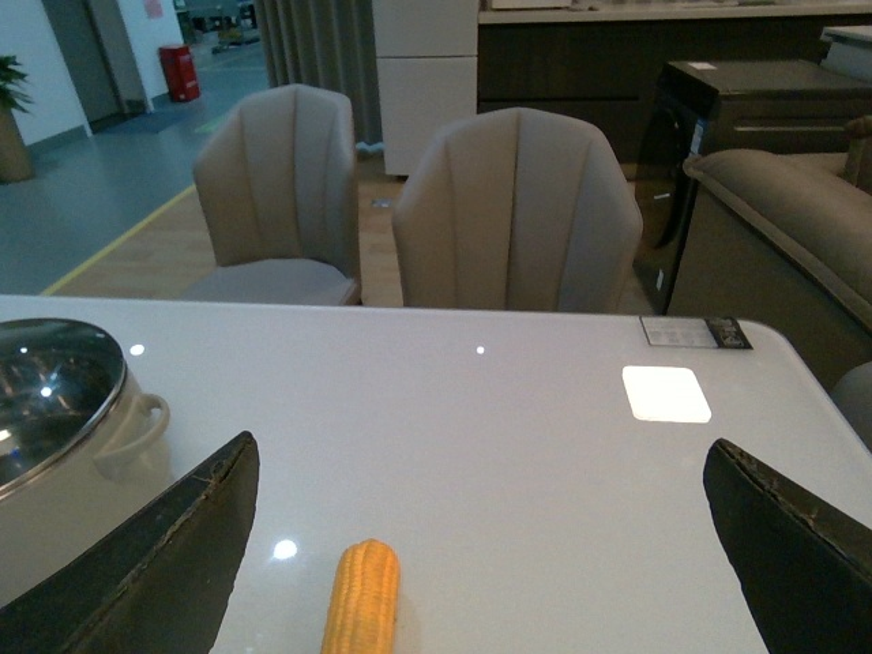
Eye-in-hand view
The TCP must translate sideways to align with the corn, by 6.0 centimetres left.
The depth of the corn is 37.4 centimetres.
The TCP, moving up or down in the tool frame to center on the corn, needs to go 27.8 centimetres down.
